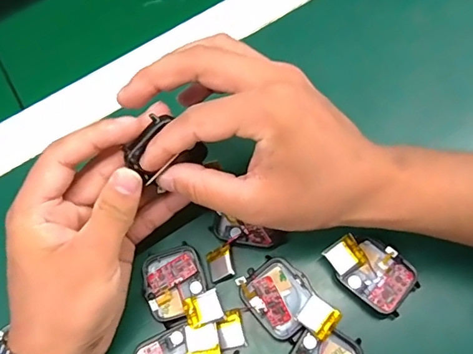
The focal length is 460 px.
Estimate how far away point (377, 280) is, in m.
0.279
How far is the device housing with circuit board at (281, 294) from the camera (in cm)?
28.3
